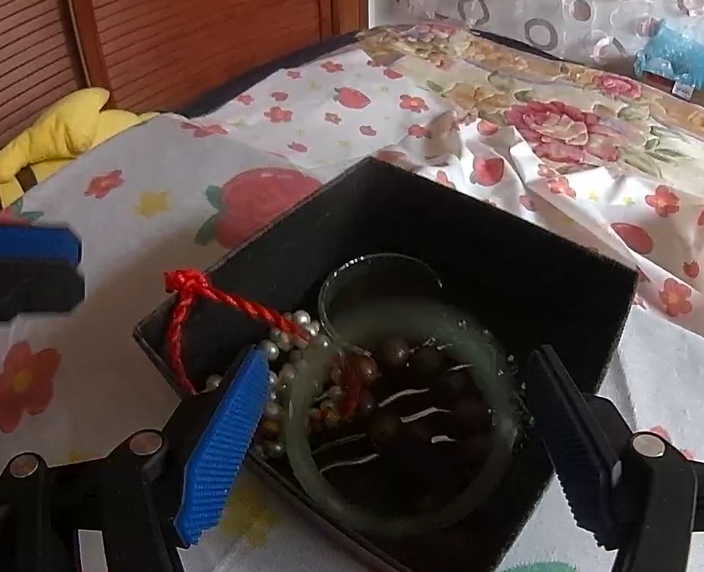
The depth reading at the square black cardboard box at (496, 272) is 17.8 centimetres.
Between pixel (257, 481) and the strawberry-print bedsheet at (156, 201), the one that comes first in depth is pixel (257, 481).
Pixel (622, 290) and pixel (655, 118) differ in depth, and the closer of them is pixel (622, 290).
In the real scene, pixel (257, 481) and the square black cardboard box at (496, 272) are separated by 12.5 centimetres, point to point.
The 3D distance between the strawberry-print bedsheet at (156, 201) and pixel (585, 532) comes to 30.0 centimetres.
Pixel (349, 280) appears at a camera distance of 20.8 centimetres.
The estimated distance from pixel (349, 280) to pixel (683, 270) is 59.8 centimetres.
